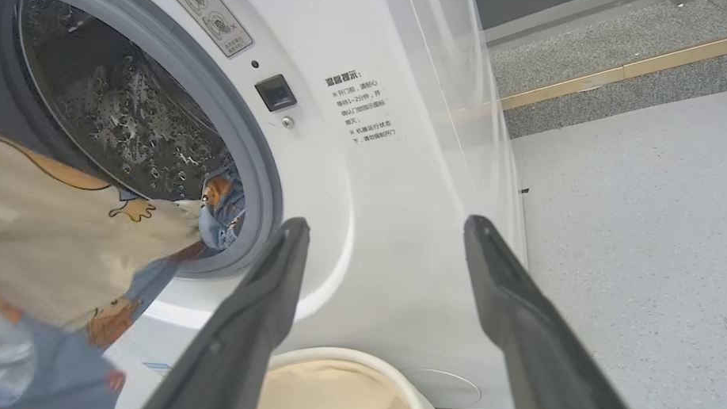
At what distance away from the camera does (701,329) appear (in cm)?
49.3

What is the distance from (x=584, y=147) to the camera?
833 mm

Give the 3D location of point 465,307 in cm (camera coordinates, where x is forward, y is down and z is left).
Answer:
(36.4, 9.5, -9.3)

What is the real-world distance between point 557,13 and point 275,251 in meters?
1.218

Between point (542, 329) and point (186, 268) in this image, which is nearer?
point (542, 329)

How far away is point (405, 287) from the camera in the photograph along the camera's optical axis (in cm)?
36.4

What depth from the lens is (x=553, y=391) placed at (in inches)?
2.56

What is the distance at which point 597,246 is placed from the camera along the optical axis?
0.648 metres

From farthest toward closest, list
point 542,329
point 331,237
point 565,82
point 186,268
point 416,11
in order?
point 565,82
point 186,268
point 331,237
point 416,11
point 542,329

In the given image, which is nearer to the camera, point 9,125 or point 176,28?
point 176,28

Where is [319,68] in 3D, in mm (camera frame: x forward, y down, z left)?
(236, -83, 27)

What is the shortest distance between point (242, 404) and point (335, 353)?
40.4cm

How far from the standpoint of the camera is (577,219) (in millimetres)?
703

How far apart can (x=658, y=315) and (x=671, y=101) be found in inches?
21.84

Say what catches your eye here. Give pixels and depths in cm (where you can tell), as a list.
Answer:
- raised kerb (674, 55): 75.5 cm
- drum (112, 108)

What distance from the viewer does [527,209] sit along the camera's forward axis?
0.772m

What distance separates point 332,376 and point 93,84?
522mm

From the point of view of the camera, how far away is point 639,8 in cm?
93.0
